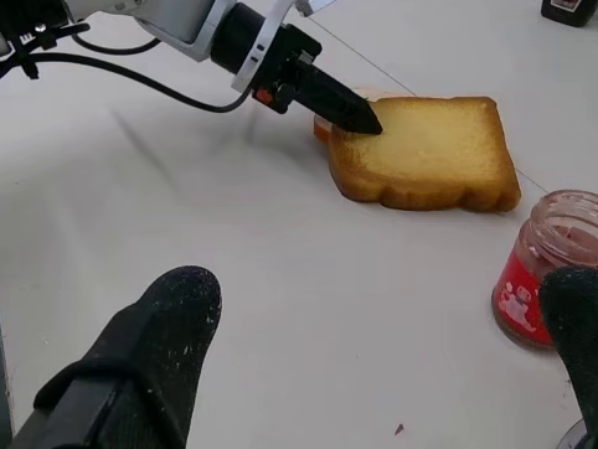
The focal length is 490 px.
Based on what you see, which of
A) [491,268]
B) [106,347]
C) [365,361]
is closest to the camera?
[106,347]

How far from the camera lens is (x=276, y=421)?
0.242 meters

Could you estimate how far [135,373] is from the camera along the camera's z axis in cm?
6.6

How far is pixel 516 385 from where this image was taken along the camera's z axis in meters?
0.259

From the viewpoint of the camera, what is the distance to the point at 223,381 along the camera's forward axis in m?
0.257

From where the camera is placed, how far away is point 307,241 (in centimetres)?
34.1

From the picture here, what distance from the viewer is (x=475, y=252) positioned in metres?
0.338

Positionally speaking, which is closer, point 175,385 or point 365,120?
point 175,385

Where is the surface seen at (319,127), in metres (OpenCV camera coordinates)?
(0.018, -0.084, 0.429)

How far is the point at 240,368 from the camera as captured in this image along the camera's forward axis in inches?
10.32

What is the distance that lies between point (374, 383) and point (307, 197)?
16.2 cm

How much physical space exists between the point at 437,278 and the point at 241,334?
0.436 ft

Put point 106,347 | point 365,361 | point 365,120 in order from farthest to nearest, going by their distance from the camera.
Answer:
point 365,120 > point 365,361 > point 106,347

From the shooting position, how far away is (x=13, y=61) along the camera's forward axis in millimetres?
327

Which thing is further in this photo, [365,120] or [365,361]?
[365,120]

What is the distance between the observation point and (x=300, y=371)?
10.30 inches

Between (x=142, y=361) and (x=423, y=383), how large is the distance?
0.221 m

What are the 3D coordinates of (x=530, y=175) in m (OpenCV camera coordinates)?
(0.198, -0.042, 0.408)

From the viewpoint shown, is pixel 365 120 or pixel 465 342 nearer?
pixel 465 342

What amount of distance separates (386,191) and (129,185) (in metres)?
0.194

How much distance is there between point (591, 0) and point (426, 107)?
408mm

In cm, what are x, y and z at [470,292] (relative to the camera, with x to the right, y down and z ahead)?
(11.2, 4.4, 31.0)
